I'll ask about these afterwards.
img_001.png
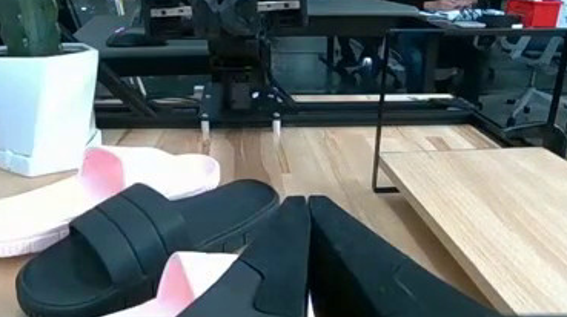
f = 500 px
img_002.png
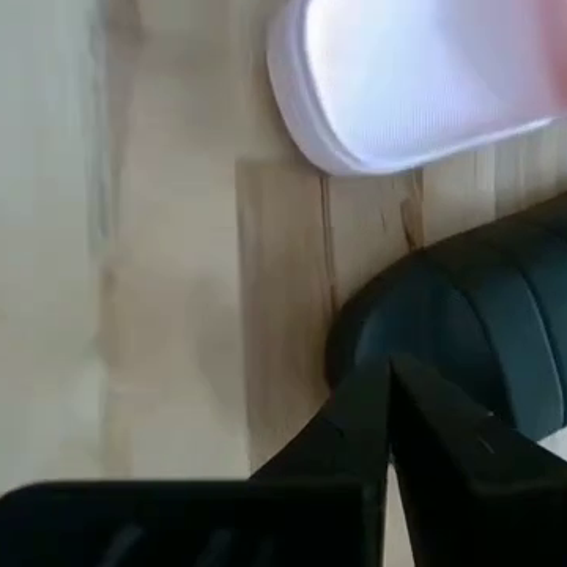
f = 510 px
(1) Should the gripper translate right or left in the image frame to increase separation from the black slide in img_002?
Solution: left
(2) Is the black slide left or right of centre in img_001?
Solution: left
